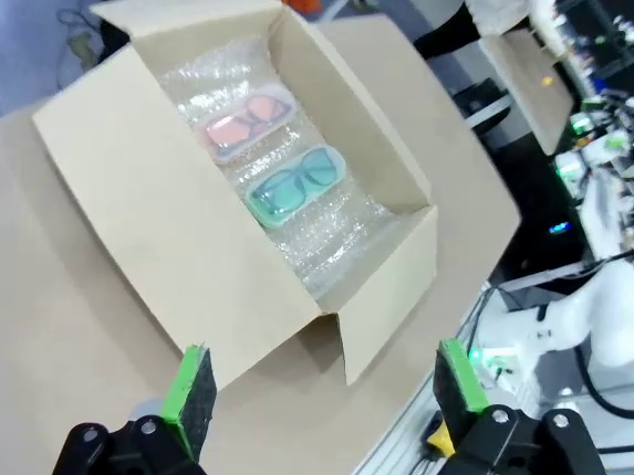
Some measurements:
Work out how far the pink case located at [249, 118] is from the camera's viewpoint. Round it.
Close to 0.49 m.
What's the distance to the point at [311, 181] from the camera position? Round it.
Its depth is about 0.51 m.
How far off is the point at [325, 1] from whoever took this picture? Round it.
2.25 m, roughly.
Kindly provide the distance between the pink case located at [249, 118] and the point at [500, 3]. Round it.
Somewhere around 1.80 m.
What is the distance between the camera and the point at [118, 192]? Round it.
I'd say 0.34 m.
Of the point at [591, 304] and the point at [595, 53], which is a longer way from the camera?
The point at [595, 53].
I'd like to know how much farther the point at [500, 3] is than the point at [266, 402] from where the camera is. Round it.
I'd say 1.18 m.
